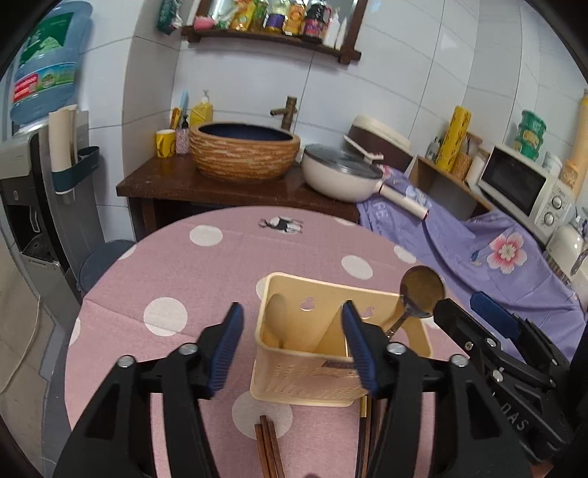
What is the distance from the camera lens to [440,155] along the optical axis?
91.2 centimetres

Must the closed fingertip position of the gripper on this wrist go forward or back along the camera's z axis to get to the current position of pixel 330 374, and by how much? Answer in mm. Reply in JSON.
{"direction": "forward", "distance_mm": 22}

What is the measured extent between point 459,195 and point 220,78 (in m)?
1.283

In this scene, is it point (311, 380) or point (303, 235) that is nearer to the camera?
point (311, 380)

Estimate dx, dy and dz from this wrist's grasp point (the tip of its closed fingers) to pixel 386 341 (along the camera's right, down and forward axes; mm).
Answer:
(38, 4, -49)

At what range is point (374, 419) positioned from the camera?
217mm

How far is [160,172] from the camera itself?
25.18 inches

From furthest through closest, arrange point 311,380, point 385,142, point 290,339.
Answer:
point 385,142 > point 290,339 > point 311,380

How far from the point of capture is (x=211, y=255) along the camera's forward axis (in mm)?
403

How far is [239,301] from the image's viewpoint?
338 mm

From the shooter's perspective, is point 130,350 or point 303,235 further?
point 303,235

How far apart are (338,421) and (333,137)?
107.2cm

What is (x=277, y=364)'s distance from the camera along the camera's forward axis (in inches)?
5.63

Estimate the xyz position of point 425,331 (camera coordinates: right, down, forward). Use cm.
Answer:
(11.6, 7.4, 16.5)

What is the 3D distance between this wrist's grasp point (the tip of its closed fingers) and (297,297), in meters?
0.065

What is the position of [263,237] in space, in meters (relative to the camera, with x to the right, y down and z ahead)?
(-0.064, -0.021, 0.481)

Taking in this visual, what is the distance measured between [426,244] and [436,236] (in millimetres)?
46

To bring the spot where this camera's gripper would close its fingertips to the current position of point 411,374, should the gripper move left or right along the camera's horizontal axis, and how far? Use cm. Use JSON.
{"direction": "right", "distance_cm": 4.0}

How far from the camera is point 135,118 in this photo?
20.87 inches

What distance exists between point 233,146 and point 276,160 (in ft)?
0.463

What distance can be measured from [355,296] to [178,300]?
0.262m

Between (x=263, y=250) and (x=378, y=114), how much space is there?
36.76 inches

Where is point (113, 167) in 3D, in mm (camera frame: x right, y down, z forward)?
(-608, -268, 545)

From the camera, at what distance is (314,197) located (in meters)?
0.707

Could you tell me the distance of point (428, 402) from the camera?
0.786 ft

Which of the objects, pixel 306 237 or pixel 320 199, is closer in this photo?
pixel 306 237

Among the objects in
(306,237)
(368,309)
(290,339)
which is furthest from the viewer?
(306,237)
